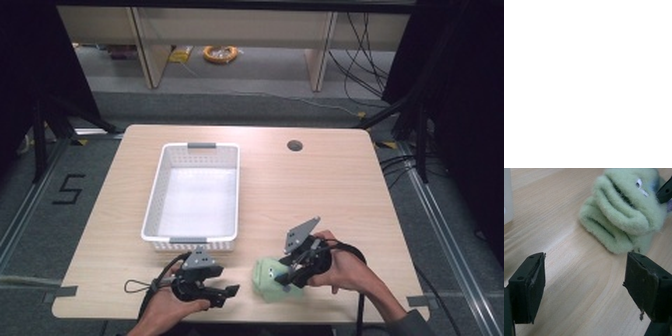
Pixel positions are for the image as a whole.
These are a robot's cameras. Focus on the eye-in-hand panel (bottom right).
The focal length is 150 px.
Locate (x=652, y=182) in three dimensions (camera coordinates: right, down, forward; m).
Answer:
(0.060, -0.065, 0.148)

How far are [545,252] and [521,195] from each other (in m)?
0.075

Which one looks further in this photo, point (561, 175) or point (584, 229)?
point (561, 175)

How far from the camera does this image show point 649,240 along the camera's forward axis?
0.591ft

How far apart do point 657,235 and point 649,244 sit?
0.028 m

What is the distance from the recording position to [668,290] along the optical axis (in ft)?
0.235

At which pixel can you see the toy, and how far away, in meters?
(621, 206), 0.141 meters

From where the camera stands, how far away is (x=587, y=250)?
0.507 ft

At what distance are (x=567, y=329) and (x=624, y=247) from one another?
0.302ft

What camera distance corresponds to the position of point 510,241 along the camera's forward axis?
5.17 inches

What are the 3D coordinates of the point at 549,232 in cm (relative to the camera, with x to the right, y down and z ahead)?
(-3.9, -1.9, 15.0)

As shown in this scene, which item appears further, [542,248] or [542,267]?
[542,248]

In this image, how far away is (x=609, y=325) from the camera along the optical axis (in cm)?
12.6

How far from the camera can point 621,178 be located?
139 mm

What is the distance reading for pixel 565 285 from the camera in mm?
129

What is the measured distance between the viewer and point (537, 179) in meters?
0.181

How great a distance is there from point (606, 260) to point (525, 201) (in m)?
0.107

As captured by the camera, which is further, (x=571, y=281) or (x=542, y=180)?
(x=542, y=180)
